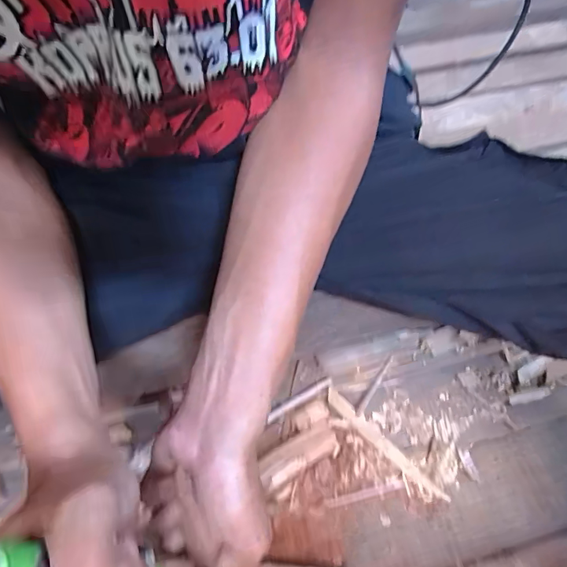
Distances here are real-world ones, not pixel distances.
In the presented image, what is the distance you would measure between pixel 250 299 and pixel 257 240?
3.8 cm

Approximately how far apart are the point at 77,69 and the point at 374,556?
46.8cm

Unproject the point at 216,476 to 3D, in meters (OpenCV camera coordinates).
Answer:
(-0.041, 0.121, 0.263)

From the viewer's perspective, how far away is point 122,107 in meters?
0.261

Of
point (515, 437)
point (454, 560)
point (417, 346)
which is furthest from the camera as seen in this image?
point (417, 346)

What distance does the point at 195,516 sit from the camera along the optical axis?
289 millimetres

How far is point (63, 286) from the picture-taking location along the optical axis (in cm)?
30.5

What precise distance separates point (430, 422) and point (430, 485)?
0.072m

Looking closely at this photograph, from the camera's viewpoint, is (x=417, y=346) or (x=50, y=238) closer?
(x=50, y=238)

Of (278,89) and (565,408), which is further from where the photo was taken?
(565,408)

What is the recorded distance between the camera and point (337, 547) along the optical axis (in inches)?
15.95

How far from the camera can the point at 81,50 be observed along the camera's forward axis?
0.896ft

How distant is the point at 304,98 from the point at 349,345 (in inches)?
13.18

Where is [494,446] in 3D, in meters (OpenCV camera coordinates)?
(0.237, 0.183, 0.451)

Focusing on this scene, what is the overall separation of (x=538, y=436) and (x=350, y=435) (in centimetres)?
21.2

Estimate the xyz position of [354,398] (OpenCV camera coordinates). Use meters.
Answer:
(0.087, 0.140, 0.504)

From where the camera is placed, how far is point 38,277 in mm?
297

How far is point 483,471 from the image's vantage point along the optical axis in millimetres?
437

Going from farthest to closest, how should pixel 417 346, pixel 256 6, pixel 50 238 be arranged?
1. pixel 417 346
2. pixel 50 238
3. pixel 256 6

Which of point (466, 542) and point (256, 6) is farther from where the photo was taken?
point (466, 542)

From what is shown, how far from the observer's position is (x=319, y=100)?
272mm

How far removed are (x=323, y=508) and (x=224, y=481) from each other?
215 millimetres

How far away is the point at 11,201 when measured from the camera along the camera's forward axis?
315 millimetres
